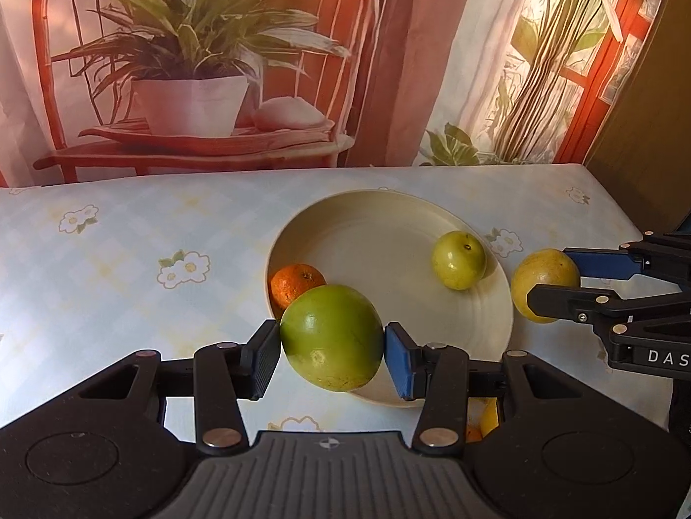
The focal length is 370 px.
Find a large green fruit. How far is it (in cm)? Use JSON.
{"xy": [331, 344], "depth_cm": 13.4}
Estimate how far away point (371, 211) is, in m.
0.331
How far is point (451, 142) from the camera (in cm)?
54.4
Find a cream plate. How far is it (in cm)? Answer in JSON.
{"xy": [387, 248], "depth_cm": 31.6}
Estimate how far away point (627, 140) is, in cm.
52.3
